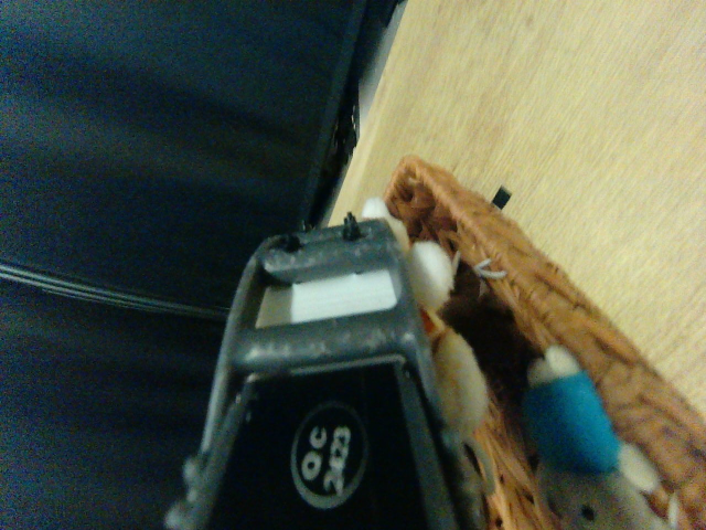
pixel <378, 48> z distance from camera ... 0.510 m
